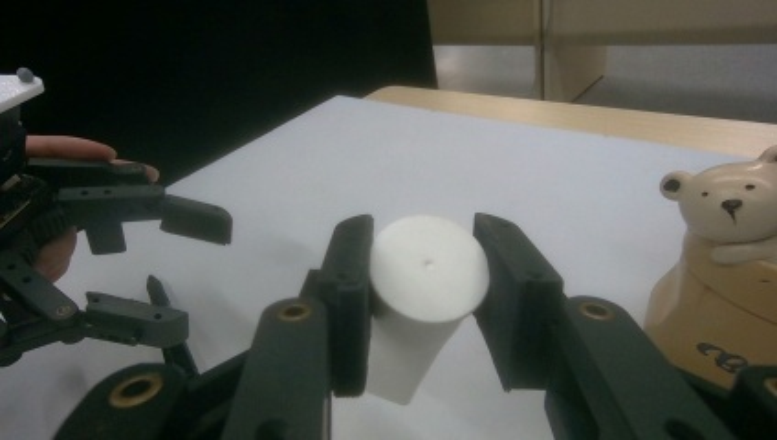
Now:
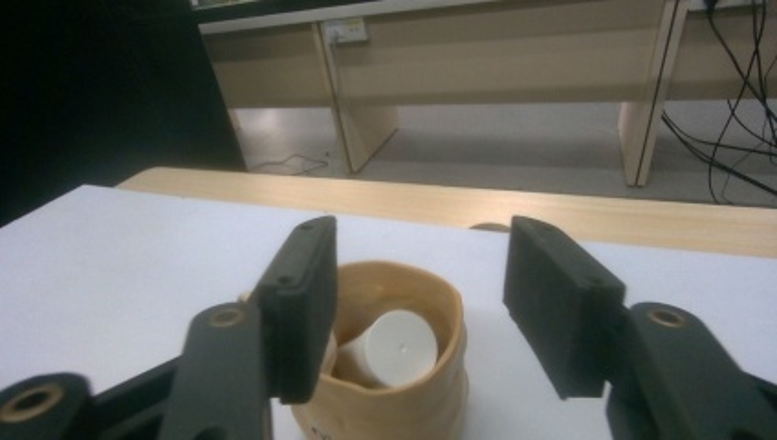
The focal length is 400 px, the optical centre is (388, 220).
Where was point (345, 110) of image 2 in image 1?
[550, 49]
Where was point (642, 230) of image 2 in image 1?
out of view
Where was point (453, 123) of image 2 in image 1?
[680, 73]
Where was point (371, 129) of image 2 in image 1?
[574, 73]
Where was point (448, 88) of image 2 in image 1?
[695, 23]
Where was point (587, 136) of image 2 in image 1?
out of view
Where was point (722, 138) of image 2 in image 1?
out of view
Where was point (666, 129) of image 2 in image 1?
out of view
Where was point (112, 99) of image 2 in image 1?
[336, 29]
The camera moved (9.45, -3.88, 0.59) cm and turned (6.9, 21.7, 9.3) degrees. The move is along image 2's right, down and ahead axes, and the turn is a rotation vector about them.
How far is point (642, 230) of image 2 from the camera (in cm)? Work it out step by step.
In image 1: out of view, so can't triangulate
Depth by eye ≈ 33.2 cm
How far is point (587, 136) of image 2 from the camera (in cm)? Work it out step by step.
In image 1: out of view, so can't triangulate
Depth by eye ≈ 194.1 cm
